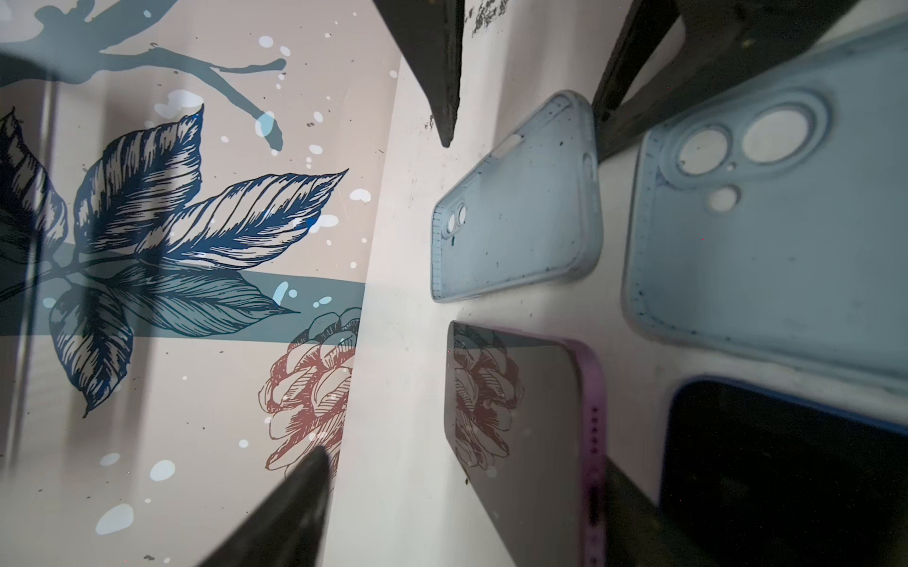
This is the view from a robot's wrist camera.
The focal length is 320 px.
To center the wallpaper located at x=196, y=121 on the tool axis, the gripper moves 28.7 cm left and 7.3 cm up.
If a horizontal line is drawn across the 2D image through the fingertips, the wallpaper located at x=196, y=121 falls above it.
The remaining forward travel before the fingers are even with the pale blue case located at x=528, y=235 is 10.1 cm.
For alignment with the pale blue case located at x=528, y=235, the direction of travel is right.
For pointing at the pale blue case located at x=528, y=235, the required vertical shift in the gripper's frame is up.
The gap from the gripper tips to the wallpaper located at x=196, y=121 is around 44.5 cm.
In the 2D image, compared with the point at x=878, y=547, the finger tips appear higher.
